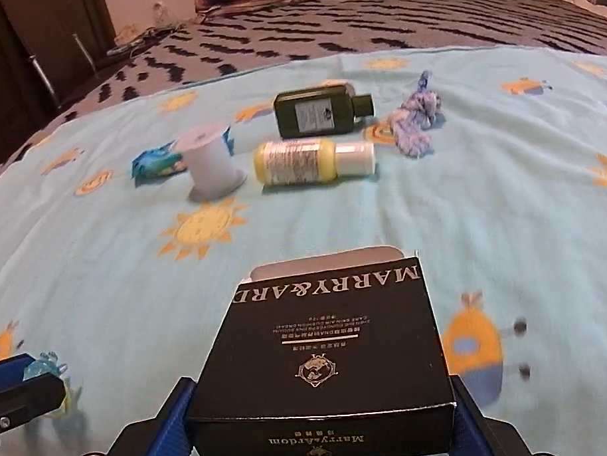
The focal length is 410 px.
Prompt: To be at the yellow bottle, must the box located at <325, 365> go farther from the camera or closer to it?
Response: farther

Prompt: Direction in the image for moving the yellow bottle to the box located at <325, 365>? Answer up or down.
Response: down

